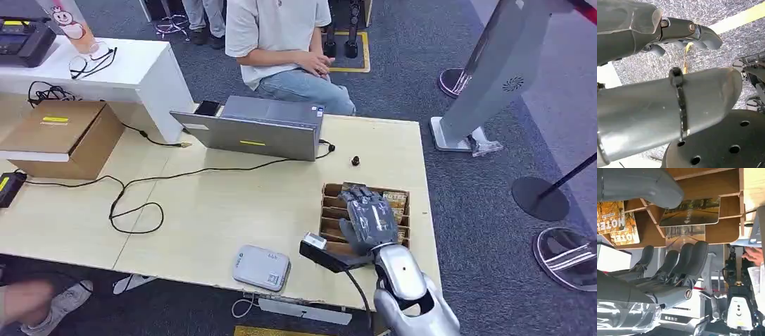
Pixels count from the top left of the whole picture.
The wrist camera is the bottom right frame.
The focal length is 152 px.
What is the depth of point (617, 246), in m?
0.243
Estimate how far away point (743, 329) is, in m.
1.757
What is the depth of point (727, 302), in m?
1.857
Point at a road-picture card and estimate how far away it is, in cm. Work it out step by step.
Location: (691, 211)
Opposite edges: (663, 213), (719, 210)
Apparent size = √((719 − 663)² + (213 − 210)²) = 56 px
Physical size ≈ 5.3 cm
Depth = focal length × physical size / apparent size = 152 × 5.3 / 56 = 14.4 cm
